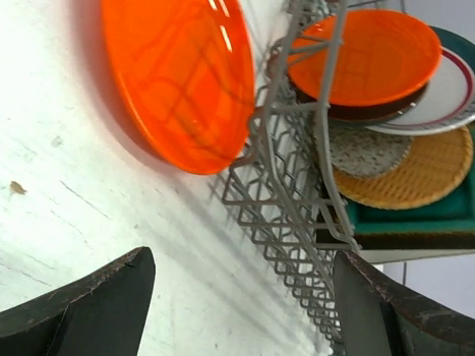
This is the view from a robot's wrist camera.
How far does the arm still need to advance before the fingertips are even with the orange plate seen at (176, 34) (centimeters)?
16.5 cm
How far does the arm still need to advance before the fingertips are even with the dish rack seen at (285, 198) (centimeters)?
9.0 cm
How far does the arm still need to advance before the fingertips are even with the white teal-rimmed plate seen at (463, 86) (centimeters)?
32.2 cm
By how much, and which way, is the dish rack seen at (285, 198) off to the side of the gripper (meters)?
right 0.024 m
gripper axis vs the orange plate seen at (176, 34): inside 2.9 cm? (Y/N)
N
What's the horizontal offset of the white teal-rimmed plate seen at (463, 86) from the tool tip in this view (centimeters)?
right 24.2 cm
